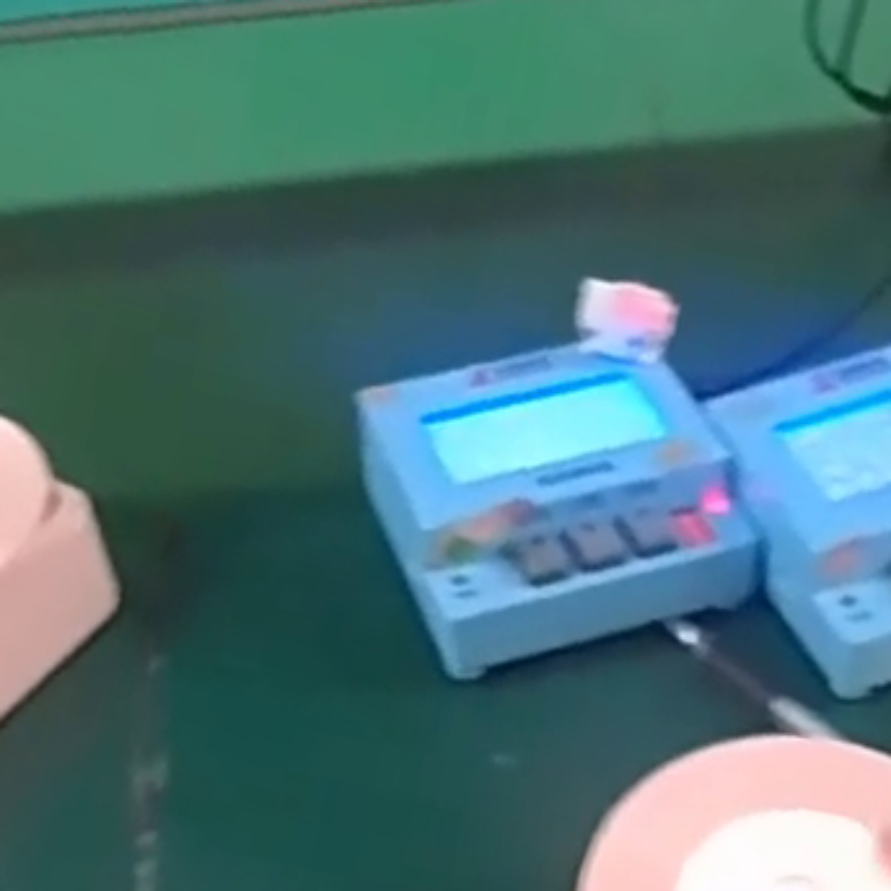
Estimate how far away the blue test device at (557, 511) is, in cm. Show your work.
Edges: (387, 540), (725, 447)
Real size ≈ 11.3 cm
Size in the image = sqrt((725 - 387)^2 + (540 - 447)^2) = 351 px
Focal length ≈ 1650 px
Distance = focal length * real size / size in the image = 1650 * 11.3 / 351 = 53.1 cm
